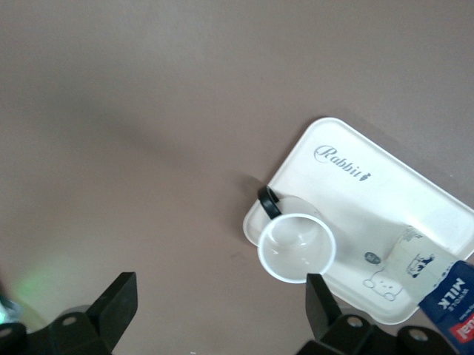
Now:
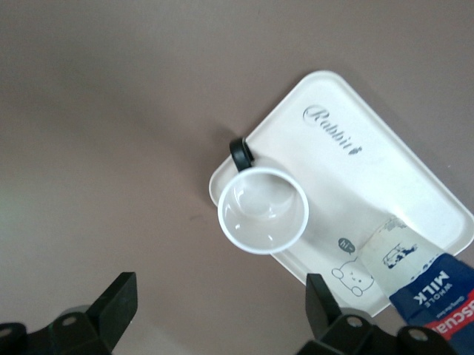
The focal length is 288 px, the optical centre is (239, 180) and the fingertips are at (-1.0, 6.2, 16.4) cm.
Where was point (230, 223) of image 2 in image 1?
[269, 258]
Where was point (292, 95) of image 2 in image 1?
[302, 140]
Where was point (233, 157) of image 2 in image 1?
[262, 204]
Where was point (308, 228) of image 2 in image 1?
[337, 251]
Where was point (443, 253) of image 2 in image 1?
[457, 260]
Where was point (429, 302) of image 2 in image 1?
[451, 306]
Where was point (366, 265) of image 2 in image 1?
[393, 274]
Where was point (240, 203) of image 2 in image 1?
[273, 237]
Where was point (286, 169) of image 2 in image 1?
[308, 203]
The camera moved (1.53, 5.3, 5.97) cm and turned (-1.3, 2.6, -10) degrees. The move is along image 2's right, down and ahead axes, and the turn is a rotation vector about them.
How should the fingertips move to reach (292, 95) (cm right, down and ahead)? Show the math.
Same point in image 1: (302, 140)
Lens distortion: small
Without the rotation = (302, 140) rotated by (1.3, -2.6, 10) degrees = (295, 144)
Parallax in y = 144 - 95 = 49 px
Pixels from centre = 144 - 180 = -36 px
Depth = (focal length * move down - pixels from centre * move ahead) / parallax = (288 * 5.3 - (-36) * 5.97) / 49 = (1526.4 - (-214.92)) / 49 = 1741.32 / 49 = 35.5 cm
Right of the camera = (x - centre x) * depth / focal length = (292 - 239) * 35.5 / 288 = 6.5 cm
Down from the camera = (y - centre y) * depth / focal length = (95 - 180) * 35.5 / 288 = -10.5 cm
From the fingertips = (right, down, depth) - fingertips = (6.5, -10.5, 35.5) - (-1.0, 6.2, 16.4) = (7.5, -16.7, 19.1) cm
Between the fingers? no
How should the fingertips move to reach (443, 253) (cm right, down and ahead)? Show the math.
Same point in image 1: (457, 260)
Lens distortion: small
Without the rotation = (457, 260) rotated by (1.3, -2.6, 10) degrees = (420, 285)
Parallax in y = 285 - 253 = 32 px
Pixels from centre = 285 - 180 = 105 px
Depth = (focal length * move down - pixels from centre * move ahead) / parallax = (288 * 5.3 - 105 * 5.97) / 32 = (1526.4 - 626.85) / 32 = 899.55 / 32 = 28.1 cm
Right of the camera ≈ 20.1 cm
Down from the camera ≈ 7.2 cm
From the fingertips = (right, down, depth) - fingertips = (20.1, 7.2, 28.1) - (-1.0, 6.2, 16.4) = (21.1, 1.0, 11.7) cm
Between the fingers? no
